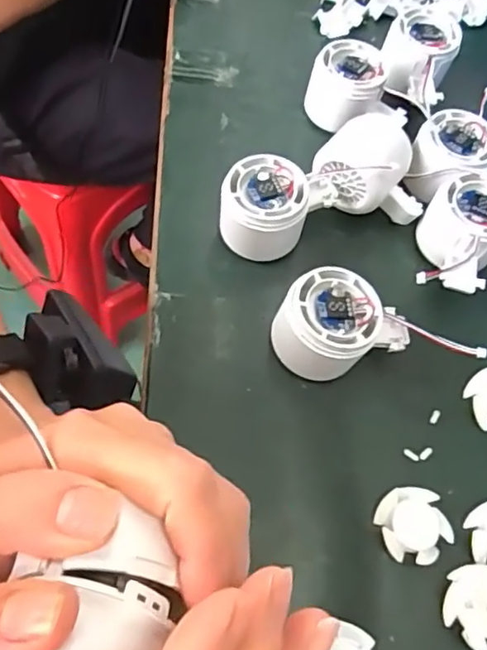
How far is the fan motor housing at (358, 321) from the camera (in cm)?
36.7
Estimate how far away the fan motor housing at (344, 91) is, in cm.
47.1
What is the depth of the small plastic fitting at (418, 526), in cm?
33.4
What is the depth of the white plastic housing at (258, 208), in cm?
40.3
